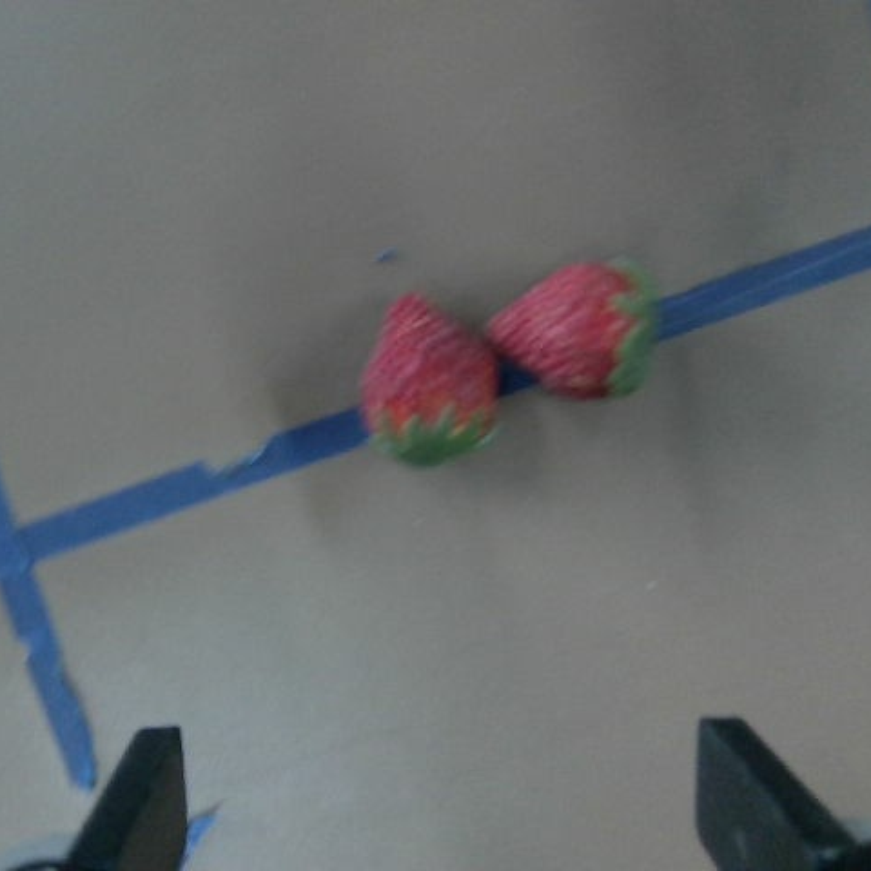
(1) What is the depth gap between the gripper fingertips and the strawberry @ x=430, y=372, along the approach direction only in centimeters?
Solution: 2.7
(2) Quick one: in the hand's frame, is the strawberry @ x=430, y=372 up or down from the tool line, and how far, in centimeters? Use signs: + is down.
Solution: -6.9
